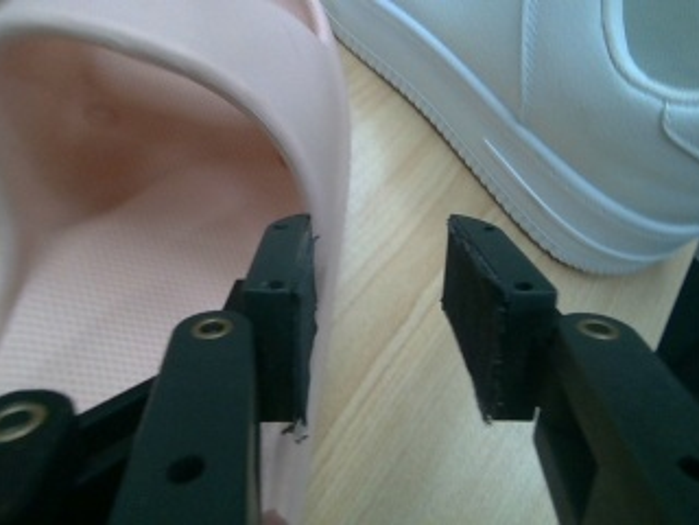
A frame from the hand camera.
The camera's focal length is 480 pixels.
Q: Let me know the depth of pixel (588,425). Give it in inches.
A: 2.5 in
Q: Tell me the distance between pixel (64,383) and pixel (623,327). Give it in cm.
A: 14.7 cm
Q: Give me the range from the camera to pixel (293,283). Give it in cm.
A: 8.0 cm
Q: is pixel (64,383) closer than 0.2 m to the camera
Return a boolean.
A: true
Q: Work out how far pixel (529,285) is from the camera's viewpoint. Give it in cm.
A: 8.1 cm
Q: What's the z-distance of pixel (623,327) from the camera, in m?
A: 0.076 m
